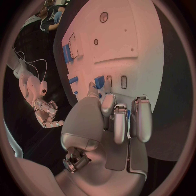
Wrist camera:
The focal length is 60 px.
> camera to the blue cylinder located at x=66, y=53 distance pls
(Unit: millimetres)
About 176 millimetres.
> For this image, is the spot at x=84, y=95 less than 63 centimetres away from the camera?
yes
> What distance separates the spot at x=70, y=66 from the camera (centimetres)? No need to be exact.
Depth: 25 centimetres.
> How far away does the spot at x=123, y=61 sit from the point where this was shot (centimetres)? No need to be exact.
Depth: 10 centimetres.
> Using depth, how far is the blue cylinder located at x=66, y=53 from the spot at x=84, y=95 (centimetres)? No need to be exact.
Roughly 17 centimetres.
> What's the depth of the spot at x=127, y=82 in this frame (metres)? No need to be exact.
Somewhere near 0.11 metres.
